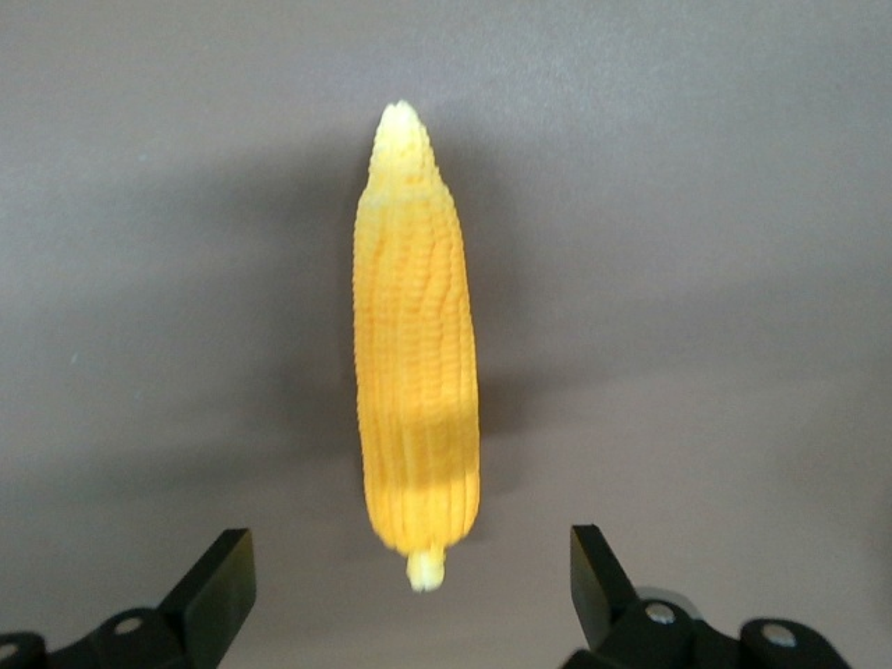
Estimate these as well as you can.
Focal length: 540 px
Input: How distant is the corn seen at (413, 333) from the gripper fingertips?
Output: roughly 2.9 inches
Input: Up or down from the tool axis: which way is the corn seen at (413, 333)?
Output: up
